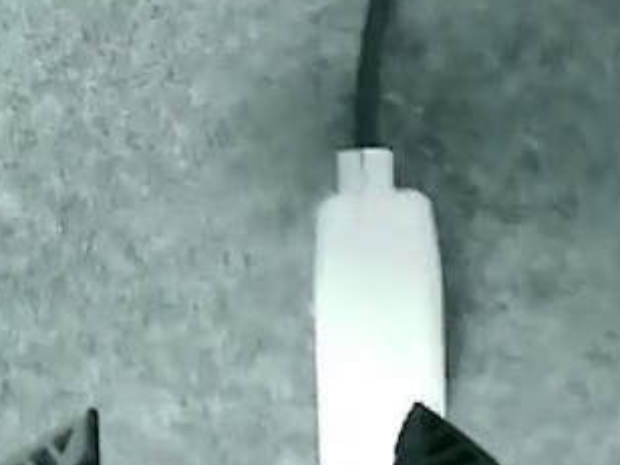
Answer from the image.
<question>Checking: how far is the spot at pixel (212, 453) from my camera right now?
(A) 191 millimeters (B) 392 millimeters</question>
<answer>(A)</answer>
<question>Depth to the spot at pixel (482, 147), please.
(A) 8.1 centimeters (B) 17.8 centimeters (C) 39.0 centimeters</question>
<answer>(B)</answer>
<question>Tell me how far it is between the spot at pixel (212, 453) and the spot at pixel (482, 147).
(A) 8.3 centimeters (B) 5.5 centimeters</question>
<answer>(A)</answer>
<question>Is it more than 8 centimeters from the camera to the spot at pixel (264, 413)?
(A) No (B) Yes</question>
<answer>(B)</answer>
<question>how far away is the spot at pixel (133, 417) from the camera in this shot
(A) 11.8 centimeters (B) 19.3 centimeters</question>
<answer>(B)</answer>
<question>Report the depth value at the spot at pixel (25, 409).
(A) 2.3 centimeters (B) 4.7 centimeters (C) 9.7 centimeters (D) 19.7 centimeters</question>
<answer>(D)</answer>
